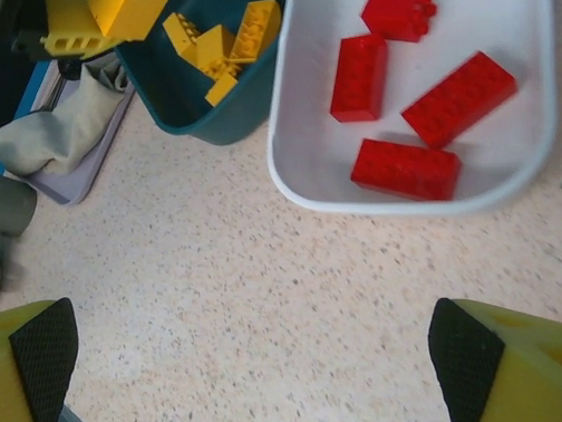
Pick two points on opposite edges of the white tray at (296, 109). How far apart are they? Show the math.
Real size ≈ 16.6 cm
Edges: (279, 51), (553, 51)
Apparent size = 553 - 279 = 274 px
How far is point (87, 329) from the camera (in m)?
0.45
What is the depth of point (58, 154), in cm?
52.4
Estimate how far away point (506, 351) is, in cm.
6.7
